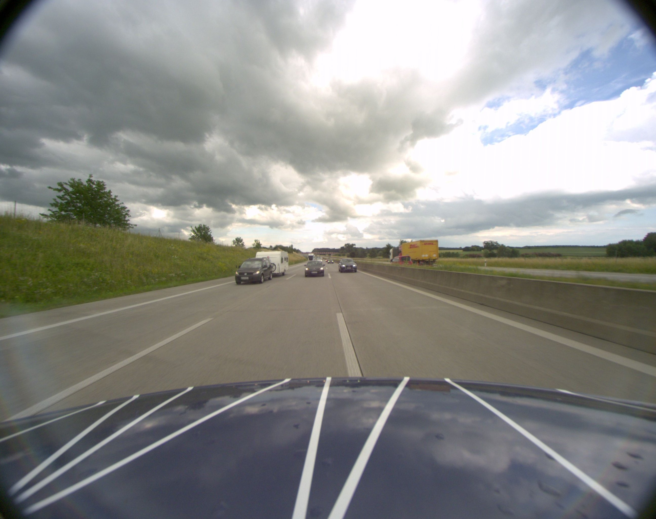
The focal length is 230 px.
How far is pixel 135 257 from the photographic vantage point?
21.0 metres

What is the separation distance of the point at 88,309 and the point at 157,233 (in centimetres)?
2700

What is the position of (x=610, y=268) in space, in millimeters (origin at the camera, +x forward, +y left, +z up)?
(21907, -26720, -589)

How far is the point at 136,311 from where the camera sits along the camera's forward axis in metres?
8.16

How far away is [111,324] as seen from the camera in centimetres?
646

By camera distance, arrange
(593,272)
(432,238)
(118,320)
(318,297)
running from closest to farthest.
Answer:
(118,320) → (318,297) → (593,272) → (432,238)

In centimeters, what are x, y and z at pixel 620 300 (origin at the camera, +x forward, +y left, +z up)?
(381, -483, -64)

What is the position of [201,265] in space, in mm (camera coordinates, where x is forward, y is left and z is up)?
(27885, 15521, -435)

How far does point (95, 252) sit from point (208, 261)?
14.3 meters

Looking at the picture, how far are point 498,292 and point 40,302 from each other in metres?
18.6

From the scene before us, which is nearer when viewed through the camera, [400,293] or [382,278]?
[400,293]

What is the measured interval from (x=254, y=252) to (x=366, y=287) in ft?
181

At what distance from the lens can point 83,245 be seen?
17.7 m

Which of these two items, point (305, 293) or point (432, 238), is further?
point (432, 238)

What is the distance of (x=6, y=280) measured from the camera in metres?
10.7

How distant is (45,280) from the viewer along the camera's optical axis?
471 inches

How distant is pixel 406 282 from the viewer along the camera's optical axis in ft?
44.5

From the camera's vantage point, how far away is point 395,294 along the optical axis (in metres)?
10.2

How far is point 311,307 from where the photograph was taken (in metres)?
8.08

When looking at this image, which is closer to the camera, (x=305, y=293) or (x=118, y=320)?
(x=118, y=320)

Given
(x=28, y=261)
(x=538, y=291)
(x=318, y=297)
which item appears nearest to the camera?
(x=538, y=291)

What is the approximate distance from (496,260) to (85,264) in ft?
160

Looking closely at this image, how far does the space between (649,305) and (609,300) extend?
48cm
